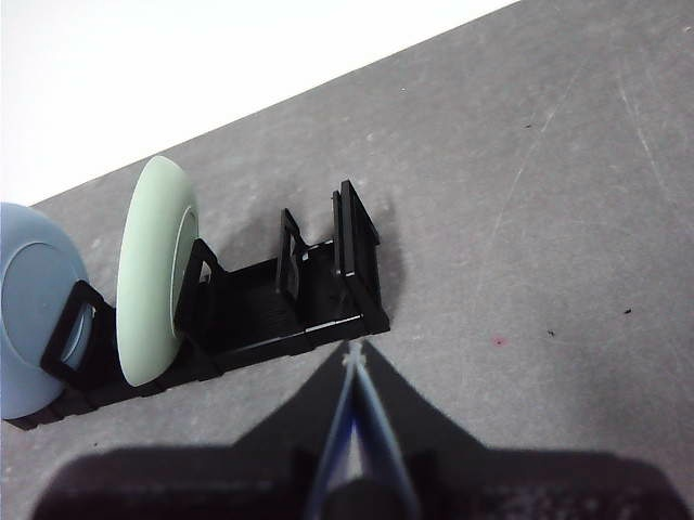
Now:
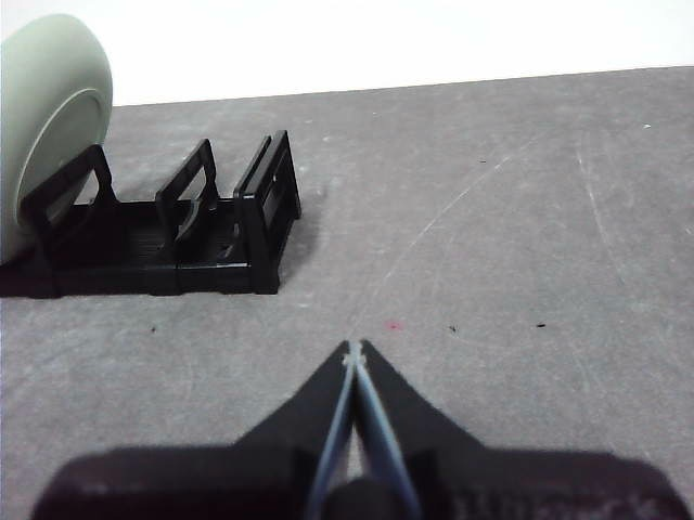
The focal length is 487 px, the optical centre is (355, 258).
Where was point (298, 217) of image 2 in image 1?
[378, 242]
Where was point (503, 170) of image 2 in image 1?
[551, 132]
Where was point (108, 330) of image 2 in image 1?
[274, 397]
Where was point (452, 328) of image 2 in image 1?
[550, 333]
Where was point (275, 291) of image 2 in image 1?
[388, 328]
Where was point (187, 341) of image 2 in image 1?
hidden
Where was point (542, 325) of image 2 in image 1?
[629, 311]
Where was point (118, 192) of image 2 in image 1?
[215, 252]
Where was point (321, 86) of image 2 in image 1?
[341, 68]
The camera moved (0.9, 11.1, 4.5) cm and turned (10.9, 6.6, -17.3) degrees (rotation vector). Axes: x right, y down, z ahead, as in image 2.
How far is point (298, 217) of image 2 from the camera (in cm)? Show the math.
In image 1: (378, 242)
Lens distortion: small
Without the rotation = (378, 242) rotated by (-10.9, -6.6, 17.3) degrees = (312, 333)
Shift in y = 333 - 217 = 116 px
Pixels from centre = 333 - 258 = 75 px
Depth = (focal length × move down - pixels from centre × move ahead) / shift = (487 × 11.1 - 75 × 4.5) / 116 = (5405.7 - 337.5) / 116 = 5068.2 / 116 = 43.7 cm
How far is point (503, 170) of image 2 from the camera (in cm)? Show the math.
In image 1: (551, 132)
Lens distortion: small
Without the rotation = (551, 132) rotated by (-10.9, -6.6, 17.3) degrees = (499, 281)
Shift in y = 281 - 170 = 111 px
Pixels from centre = 281 - 258 = 23 px
Depth = (focal length × move down - pixels from centre × move ahead) / shift = (487 × 11.1 - 23 × 4.5) / 111 = (5405.7 - 103.5) / 111 = 5302.2 / 111 = 47.8 cm
